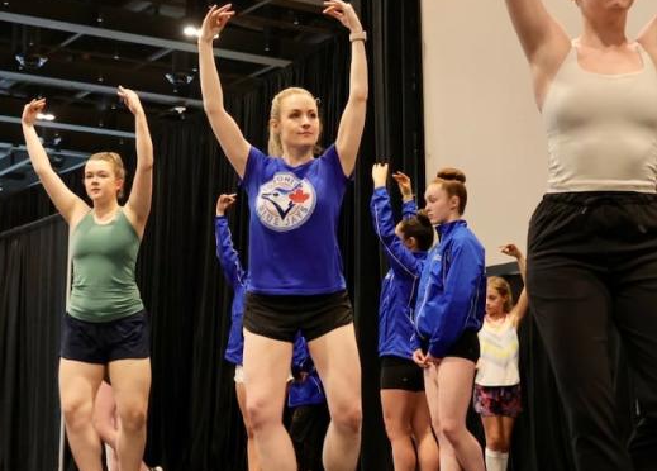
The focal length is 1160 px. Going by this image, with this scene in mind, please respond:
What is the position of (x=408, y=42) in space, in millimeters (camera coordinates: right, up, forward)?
(480, 1164, 7037)

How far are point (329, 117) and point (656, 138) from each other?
592cm

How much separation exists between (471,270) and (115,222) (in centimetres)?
146

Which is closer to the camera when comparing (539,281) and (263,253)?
(539,281)

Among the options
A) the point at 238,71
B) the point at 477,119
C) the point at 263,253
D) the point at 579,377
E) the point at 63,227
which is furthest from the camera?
the point at 238,71

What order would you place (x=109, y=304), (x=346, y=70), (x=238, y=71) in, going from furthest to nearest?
1. (x=238, y=71)
2. (x=346, y=70)
3. (x=109, y=304)

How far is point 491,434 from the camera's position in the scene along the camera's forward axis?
618 centimetres

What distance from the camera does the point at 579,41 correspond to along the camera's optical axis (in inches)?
103

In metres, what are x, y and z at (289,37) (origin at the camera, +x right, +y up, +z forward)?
(-0.44, 2.21, 12.94)

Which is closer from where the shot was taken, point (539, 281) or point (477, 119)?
point (539, 281)

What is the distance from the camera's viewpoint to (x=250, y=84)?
13365 millimetres

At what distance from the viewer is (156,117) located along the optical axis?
15389 mm

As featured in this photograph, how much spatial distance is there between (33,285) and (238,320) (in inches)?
176

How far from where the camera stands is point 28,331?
35.6 ft

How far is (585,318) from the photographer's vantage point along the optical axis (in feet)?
7.97

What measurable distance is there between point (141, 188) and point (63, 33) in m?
9.10

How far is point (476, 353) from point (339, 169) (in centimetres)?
134

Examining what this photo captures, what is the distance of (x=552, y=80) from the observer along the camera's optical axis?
257 centimetres

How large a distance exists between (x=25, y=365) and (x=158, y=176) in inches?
88.9

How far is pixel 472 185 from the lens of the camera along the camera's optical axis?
6.37m

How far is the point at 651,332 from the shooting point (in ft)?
7.94

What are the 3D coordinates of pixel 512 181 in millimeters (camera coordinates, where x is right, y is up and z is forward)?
(956, 281, 6120)
